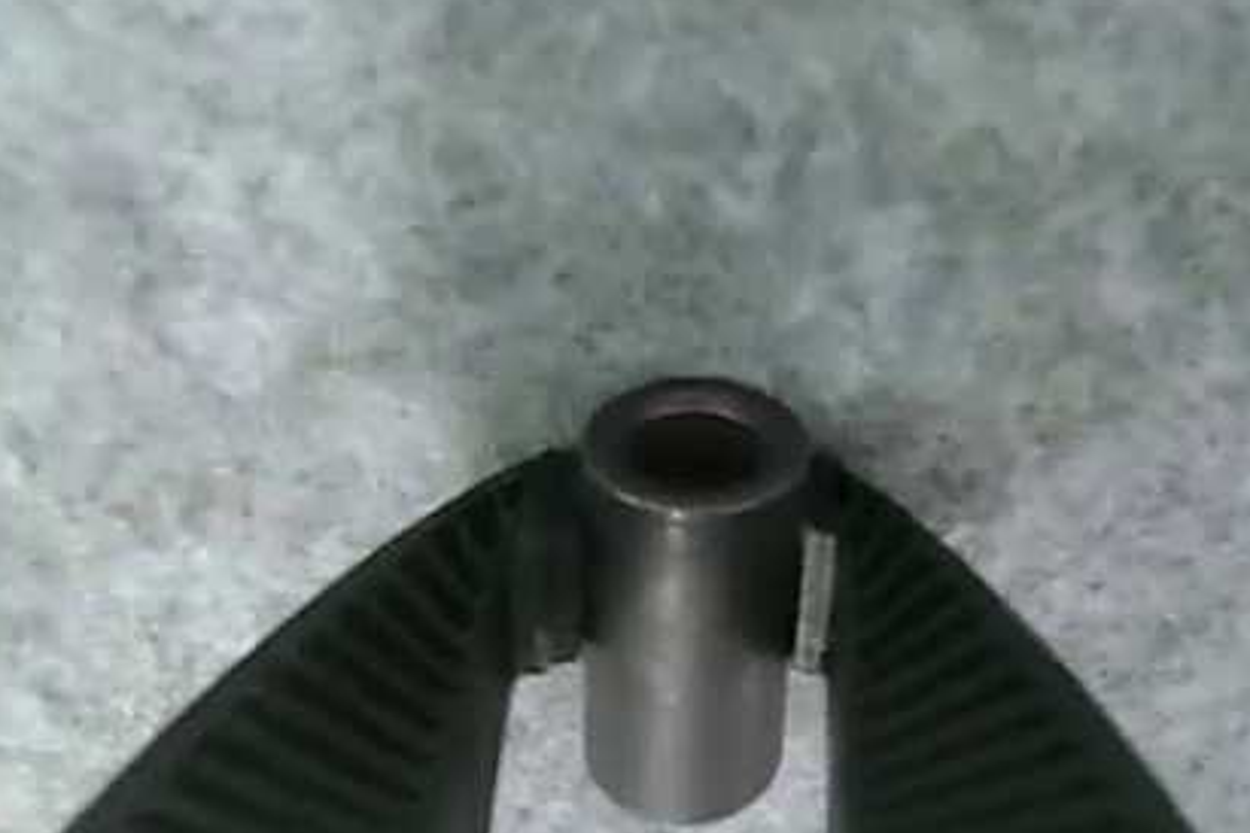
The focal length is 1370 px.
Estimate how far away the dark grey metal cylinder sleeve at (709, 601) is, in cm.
11.1
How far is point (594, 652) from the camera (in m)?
0.11
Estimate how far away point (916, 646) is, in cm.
9.9
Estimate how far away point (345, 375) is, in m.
0.11
